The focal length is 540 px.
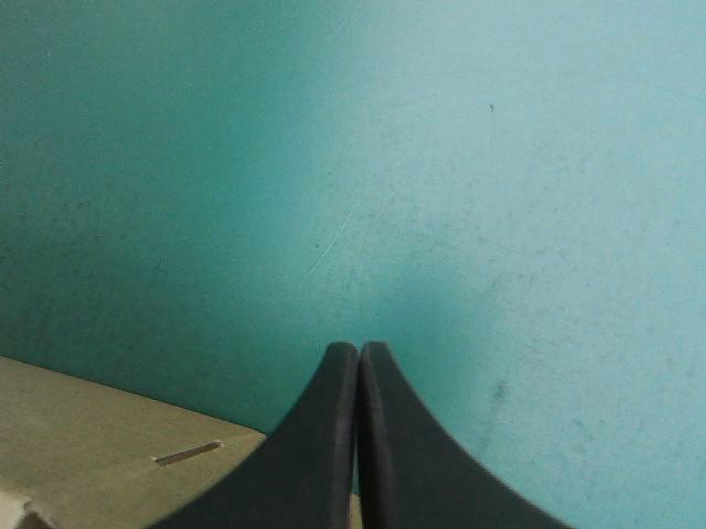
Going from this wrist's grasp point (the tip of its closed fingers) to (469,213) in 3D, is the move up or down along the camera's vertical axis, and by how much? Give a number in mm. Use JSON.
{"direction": "up", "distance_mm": 45}

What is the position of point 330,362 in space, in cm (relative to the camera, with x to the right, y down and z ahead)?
(-0.4, 2.4, 10.7)

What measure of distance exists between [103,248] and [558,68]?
26.2cm

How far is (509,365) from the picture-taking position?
274 mm

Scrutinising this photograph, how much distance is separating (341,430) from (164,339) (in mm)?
238

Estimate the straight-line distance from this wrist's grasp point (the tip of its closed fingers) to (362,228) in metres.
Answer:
0.170

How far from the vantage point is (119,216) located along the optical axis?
0.305m

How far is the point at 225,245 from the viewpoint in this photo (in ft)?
0.974

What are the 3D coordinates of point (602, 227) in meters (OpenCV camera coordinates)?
(0.125, -0.006, 0.272)

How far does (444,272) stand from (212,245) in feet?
0.412

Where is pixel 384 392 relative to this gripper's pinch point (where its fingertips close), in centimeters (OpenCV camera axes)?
(0.4, -0.5, -2.8)

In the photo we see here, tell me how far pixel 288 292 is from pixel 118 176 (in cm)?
11.7

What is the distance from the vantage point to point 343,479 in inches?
2.80

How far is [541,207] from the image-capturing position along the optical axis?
276mm

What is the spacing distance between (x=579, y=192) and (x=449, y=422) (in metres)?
0.133

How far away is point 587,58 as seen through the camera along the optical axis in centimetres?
27.8

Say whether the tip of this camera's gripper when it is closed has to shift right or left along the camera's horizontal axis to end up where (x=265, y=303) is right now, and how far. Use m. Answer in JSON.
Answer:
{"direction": "left", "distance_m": 0.048}

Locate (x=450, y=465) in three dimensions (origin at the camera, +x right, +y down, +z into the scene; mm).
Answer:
(13, 31, 74)

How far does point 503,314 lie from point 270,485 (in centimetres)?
22.5

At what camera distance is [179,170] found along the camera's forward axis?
302 millimetres

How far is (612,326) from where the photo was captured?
26.9 centimetres

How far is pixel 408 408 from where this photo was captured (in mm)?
90
